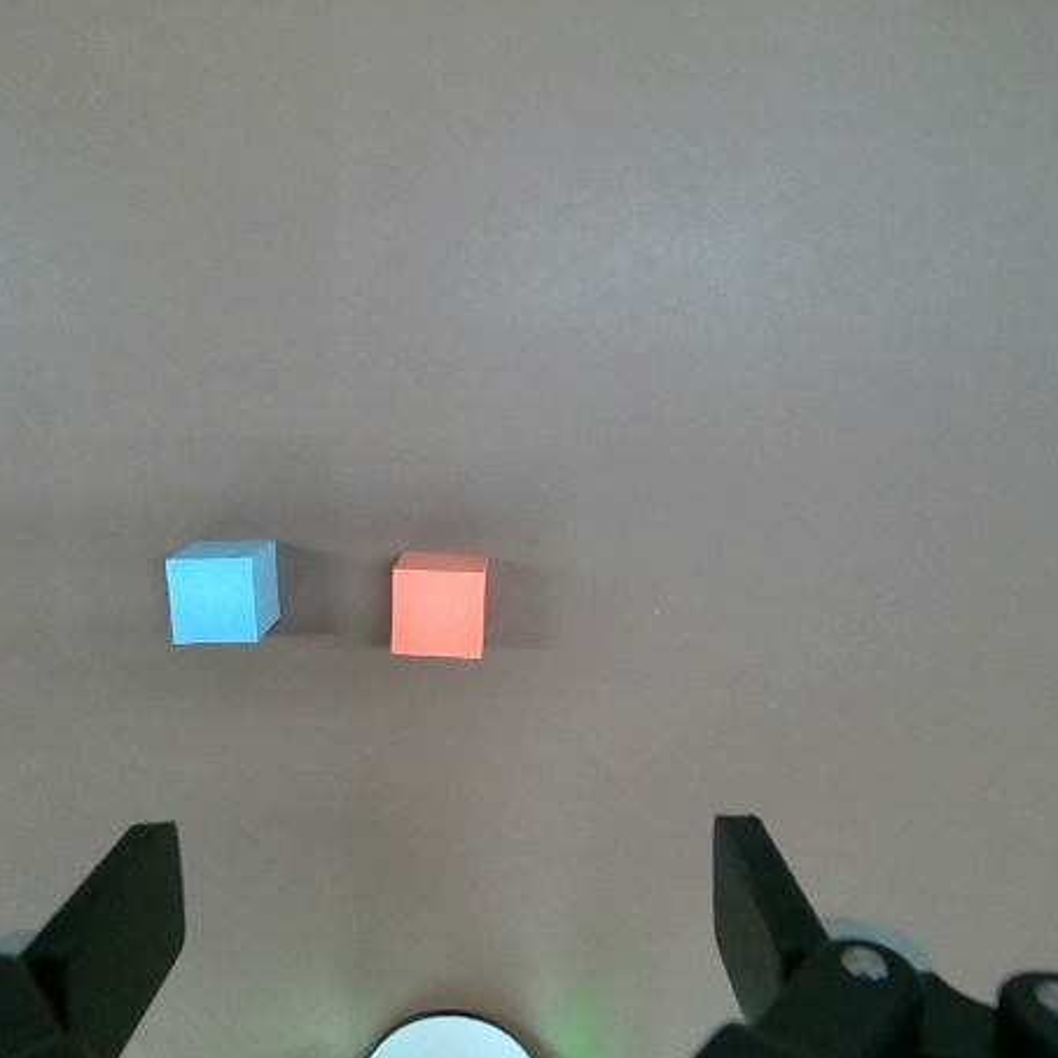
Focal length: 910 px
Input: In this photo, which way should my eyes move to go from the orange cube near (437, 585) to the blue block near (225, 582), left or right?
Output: left
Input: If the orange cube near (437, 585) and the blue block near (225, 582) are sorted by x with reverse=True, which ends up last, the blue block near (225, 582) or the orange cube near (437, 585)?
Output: the blue block
